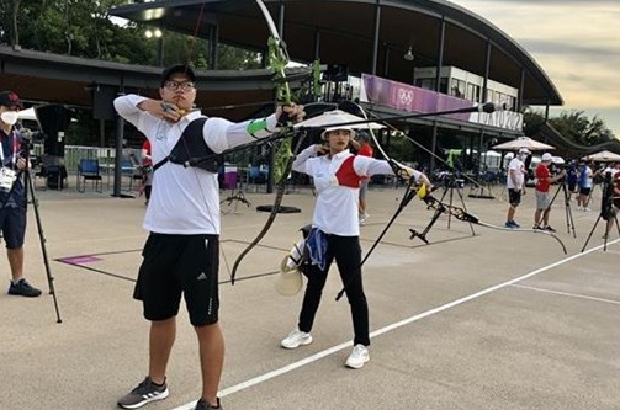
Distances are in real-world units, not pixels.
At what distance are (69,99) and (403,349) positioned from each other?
54.7ft

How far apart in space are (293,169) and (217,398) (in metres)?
2.07

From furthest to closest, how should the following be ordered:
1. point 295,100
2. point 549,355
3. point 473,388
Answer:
point 549,355, point 473,388, point 295,100

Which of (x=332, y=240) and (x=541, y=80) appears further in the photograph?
(x=541, y=80)

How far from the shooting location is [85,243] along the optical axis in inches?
350

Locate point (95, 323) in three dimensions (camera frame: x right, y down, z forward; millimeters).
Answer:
(-1768, 975, 5081)

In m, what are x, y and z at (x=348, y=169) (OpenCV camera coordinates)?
(0.28, -0.27, 4.60)

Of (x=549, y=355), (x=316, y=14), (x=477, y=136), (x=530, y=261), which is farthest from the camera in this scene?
(x=477, y=136)

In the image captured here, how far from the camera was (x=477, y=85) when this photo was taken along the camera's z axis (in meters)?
37.1

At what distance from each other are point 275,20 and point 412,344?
70.3 feet

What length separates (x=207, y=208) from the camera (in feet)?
10.9

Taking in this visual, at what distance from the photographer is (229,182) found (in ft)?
62.1

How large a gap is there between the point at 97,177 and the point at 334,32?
615 inches

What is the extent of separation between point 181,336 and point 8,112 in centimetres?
252

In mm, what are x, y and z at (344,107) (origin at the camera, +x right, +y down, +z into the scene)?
(226, -642, 4083)

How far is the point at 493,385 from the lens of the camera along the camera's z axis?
169 inches

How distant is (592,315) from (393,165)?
11.6ft

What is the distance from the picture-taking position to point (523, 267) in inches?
361

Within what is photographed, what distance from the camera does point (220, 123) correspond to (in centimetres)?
319

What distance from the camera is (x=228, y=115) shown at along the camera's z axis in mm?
22467

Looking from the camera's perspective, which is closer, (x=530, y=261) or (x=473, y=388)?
(x=473, y=388)

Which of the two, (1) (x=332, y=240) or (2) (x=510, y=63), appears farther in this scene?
(2) (x=510, y=63)

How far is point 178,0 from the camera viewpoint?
20475 mm
